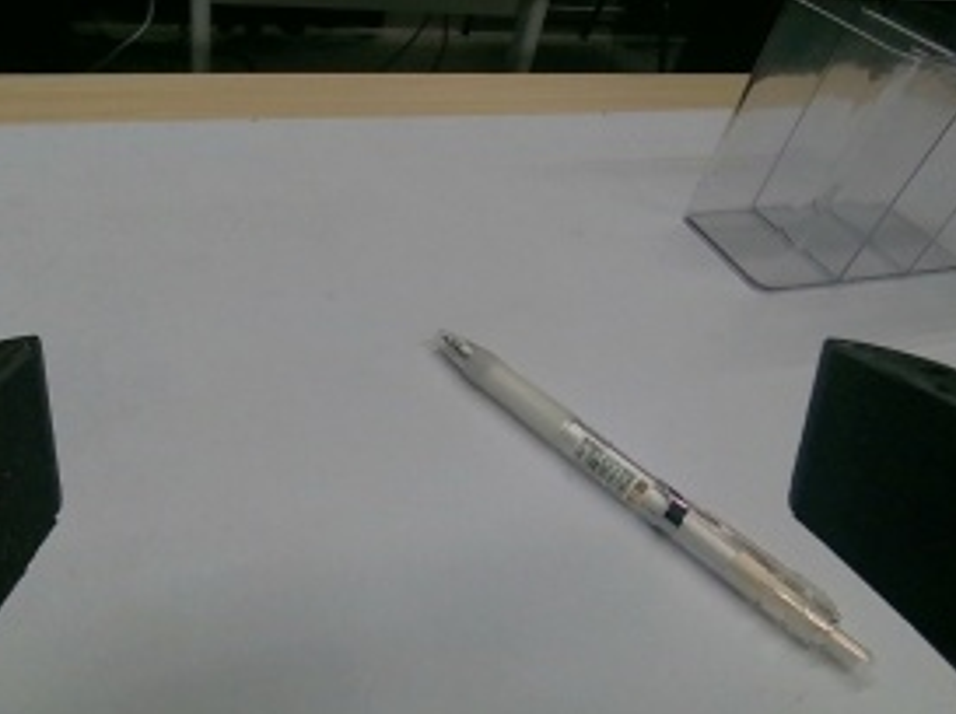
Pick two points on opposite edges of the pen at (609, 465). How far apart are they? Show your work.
True size ≈ 15.0 cm
Opposite edges: (439, 337), (868, 659)
Size in pixels = √((868 - 439)² + (659 - 337)²) = 536 px
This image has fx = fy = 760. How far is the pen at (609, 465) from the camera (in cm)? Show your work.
Depth = focal length × true size / size in pixels = 760 × 15.0 / 536 = 21.3 cm
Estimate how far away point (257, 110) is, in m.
0.41
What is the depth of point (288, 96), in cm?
43.3
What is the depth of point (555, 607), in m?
0.20
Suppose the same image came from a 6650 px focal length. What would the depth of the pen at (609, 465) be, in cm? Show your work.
Depth = focal length × true size / size in pixels = 6650 × 15.0 / 536 = 186.1 cm
